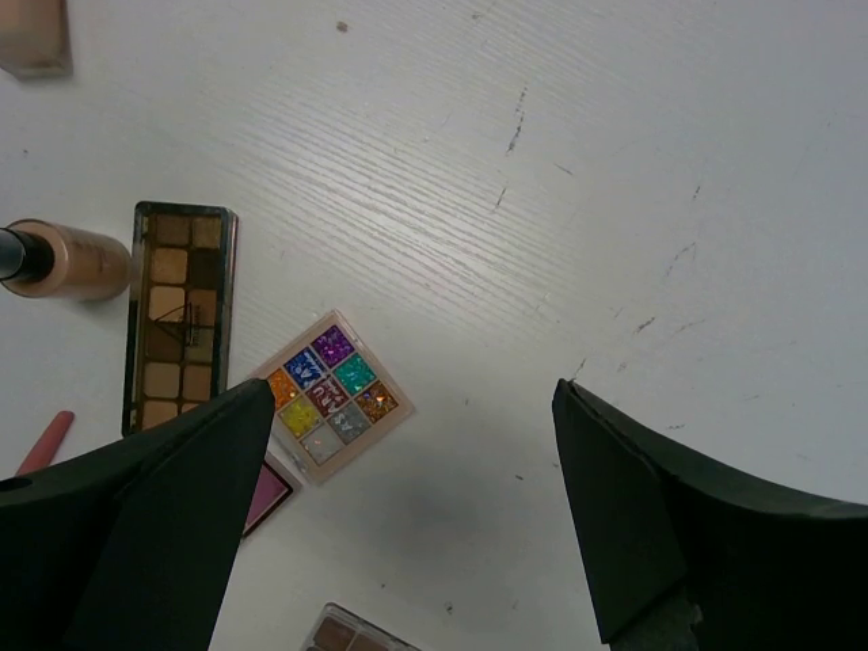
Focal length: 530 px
(1) Would the brown palette located at (185, 243) be on the right or left hand side of a person looking over the camera's shoulder?
Solution: Left
(2) Would the horizontal pixel coordinate of the centre be larger than that of the beige bottle located at (46, 258)?
Solution: Yes
(3) If the beige bottle located at (46, 258) were nudged away from the picture's centre line, which way would it travel, right or left?
Solution: Left
(4) Pick the item nearer the photo's right edge: the brown palette located at (185, 243) or the multicolour palette located at (339, 400)?
Solution: The multicolour palette
